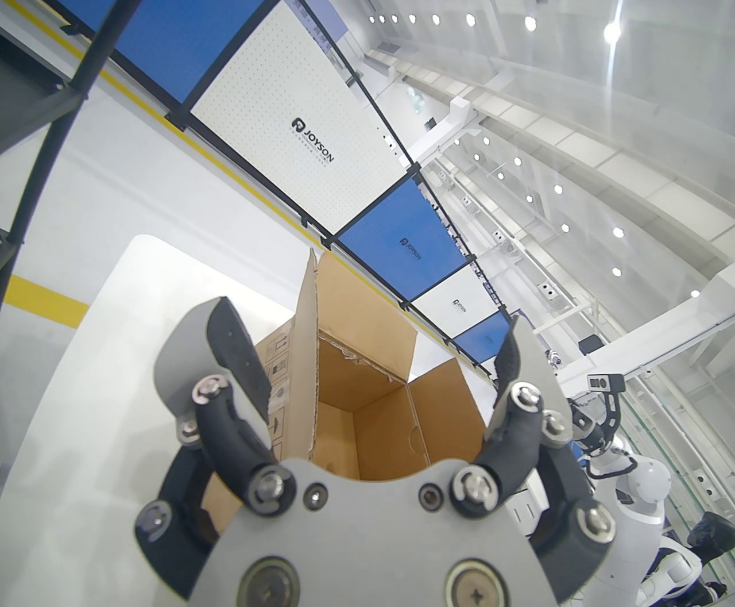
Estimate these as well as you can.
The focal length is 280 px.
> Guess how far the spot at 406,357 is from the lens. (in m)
approx. 0.60 m
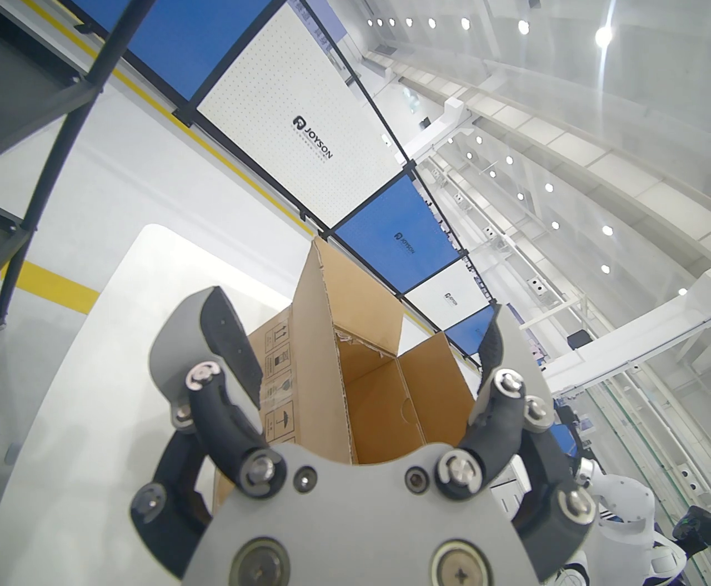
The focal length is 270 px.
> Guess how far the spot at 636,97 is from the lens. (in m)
approx. 3.27 m
